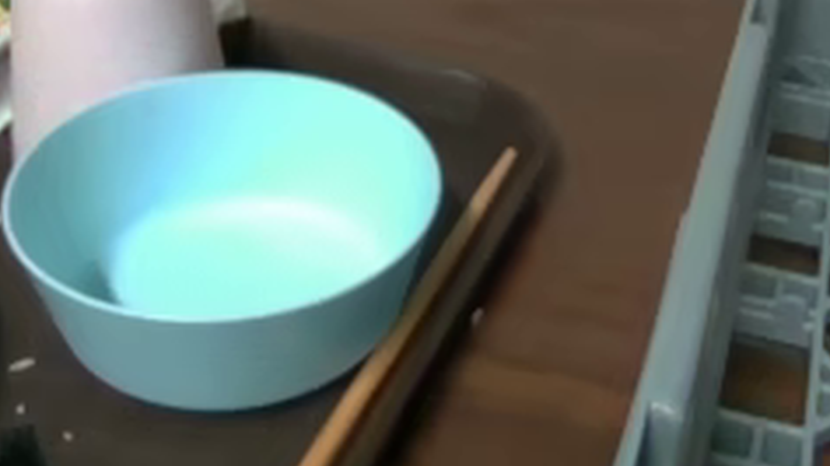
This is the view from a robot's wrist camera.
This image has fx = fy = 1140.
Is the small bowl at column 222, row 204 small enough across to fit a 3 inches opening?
no
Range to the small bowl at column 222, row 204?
about 372 millimetres
